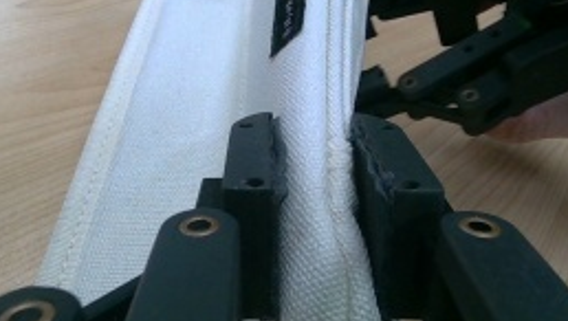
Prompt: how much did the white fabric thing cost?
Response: can't tell from the photo

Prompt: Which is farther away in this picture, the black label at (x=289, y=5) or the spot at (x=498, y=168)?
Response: Of the black label at (x=289, y=5) and the spot at (x=498, y=168), the more distant from the viewpoint is the spot at (x=498, y=168).

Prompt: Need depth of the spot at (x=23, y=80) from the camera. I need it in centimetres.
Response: The scene depth at the spot at (x=23, y=80) is 20.7 centimeters.

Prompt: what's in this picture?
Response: a black gripper is holding the edge of a white woven fabric item with a small black label, over a light wood surface, with another black mechanism and part of a hand on the right.

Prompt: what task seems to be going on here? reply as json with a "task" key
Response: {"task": "gripping and handling a white fabric item"}

